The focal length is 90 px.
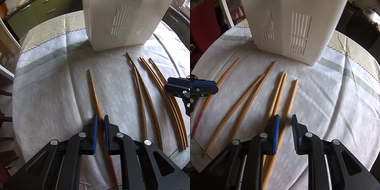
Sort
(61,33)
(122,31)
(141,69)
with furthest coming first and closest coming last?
(61,33) > (141,69) > (122,31)

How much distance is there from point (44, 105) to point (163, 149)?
0.758ft

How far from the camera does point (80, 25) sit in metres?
0.183

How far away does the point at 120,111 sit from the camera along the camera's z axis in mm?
129

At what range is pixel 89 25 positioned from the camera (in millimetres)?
103

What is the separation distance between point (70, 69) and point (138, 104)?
127 millimetres

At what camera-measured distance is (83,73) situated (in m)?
0.145

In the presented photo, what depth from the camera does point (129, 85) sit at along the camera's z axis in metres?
0.139

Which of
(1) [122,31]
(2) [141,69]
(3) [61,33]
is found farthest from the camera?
(3) [61,33]

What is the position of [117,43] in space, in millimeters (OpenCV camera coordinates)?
(41, -97, 144)

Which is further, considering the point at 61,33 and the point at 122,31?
the point at 61,33

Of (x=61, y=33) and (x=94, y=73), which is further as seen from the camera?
(x=61, y=33)

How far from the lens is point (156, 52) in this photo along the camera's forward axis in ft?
0.522

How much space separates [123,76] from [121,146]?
11.2cm

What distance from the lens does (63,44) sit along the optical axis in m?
0.164

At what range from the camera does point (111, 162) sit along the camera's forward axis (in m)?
0.108

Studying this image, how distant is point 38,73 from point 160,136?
0.838 feet

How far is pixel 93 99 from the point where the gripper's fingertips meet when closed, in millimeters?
31

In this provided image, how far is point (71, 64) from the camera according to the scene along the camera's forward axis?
0.150m

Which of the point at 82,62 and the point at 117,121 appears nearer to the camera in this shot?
the point at 117,121

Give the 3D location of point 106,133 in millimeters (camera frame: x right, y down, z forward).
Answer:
(11, 39, 84)

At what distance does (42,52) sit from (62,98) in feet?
0.411

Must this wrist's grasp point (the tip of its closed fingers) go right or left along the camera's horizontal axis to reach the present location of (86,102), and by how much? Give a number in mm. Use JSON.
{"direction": "left", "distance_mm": 20}

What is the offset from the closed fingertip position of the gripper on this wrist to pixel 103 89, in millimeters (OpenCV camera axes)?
(6, -45, 8)

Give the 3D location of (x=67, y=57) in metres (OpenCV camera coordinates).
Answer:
(-0.052, -0.071, 0.154)

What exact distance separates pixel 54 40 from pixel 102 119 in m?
0.200

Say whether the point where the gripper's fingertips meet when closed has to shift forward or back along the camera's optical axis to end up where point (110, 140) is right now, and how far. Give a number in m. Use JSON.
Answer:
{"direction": "back", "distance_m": 0.056}
